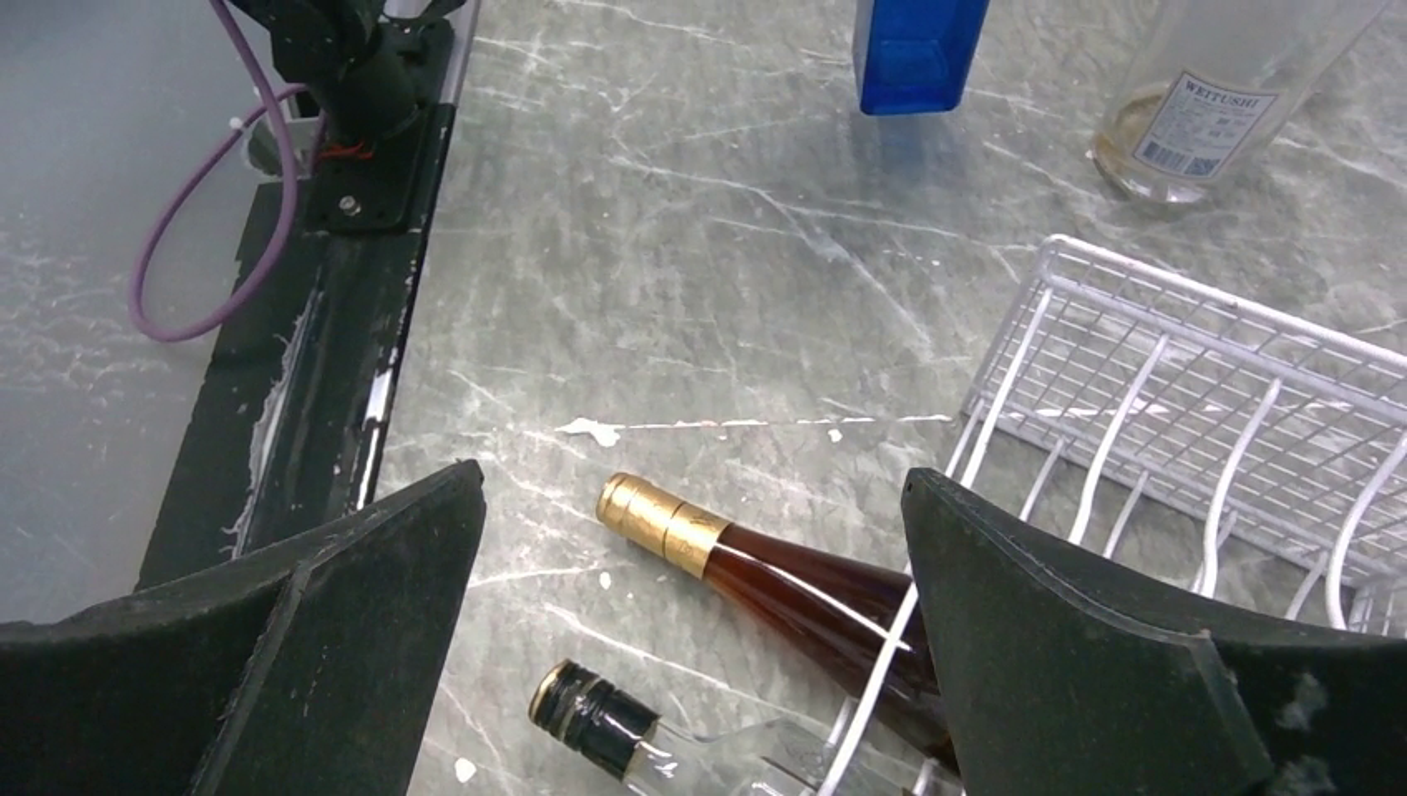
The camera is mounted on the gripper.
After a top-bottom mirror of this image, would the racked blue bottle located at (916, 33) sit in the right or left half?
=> right
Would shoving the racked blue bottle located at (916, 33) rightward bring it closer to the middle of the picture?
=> no
